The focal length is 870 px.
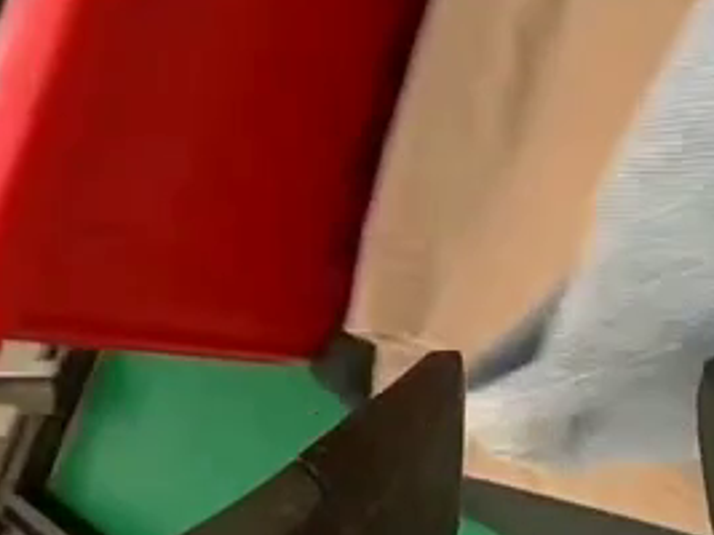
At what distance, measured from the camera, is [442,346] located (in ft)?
0.85

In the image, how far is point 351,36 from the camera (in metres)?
0.28

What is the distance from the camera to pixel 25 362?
1.552 ft

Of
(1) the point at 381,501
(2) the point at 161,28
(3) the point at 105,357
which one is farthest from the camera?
(3) the point at 105,357

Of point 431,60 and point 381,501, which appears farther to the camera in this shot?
point 431,60

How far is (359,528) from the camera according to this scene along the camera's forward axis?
0.208ft

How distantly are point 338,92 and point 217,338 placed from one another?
0.09 metres

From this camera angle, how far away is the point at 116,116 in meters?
0.21

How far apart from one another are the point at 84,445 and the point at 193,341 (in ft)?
0.69

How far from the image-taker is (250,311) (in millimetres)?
287

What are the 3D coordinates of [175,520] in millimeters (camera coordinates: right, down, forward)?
(-81, 115, 413)

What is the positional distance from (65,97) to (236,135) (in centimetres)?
7.4

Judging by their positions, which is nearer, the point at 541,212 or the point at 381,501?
the point at 381,501

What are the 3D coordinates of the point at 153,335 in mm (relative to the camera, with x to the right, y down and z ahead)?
(-57, 19, 258)

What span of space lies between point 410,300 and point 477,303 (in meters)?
0.02

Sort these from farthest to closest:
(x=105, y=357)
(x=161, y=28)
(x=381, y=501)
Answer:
(x=105, y=357), (x=161, y=28), (x=381, y=501)

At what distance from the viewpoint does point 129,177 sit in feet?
0.74

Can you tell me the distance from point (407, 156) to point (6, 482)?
30.1cm

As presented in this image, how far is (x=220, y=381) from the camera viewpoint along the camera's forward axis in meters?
0.41

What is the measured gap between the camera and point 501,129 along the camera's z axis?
0.26 m

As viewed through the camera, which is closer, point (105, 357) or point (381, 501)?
point (381, 501)

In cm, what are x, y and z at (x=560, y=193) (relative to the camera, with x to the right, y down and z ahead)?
(6.1, -2.2, 25.3)

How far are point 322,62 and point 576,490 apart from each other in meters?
0.15
